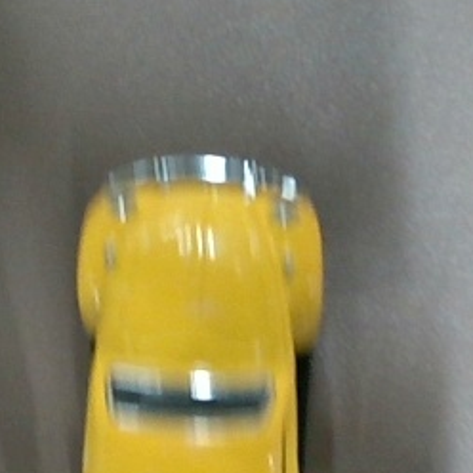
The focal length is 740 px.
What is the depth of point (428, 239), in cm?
15.1
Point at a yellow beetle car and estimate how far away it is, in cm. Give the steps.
Location: (201, 246)
Edge pixels: (86, 433), (298, 433)
Span in pixels = 298 - 86 = 212 px
True span: about 3.8 cm
Depth = focal length * true span / span in pixels = 740 * 3.8 / 212 = 13.3 cm
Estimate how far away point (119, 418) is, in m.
0.13
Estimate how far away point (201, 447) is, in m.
0.13
